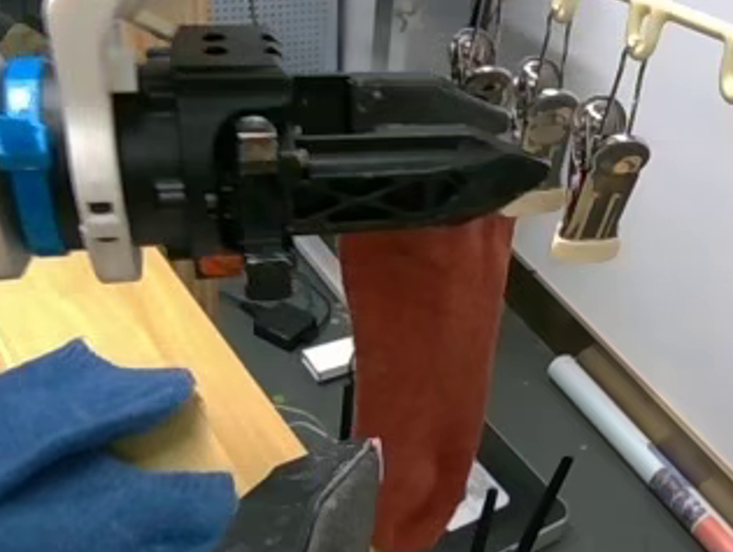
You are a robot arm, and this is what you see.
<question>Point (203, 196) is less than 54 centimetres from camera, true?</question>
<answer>Yes.</answer>
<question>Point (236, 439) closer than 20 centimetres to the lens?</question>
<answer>No.</answer>
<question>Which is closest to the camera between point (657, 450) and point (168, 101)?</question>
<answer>Point (168, 101).</answer>
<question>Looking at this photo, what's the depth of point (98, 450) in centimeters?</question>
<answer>About 44.5 centimetres.</answer>
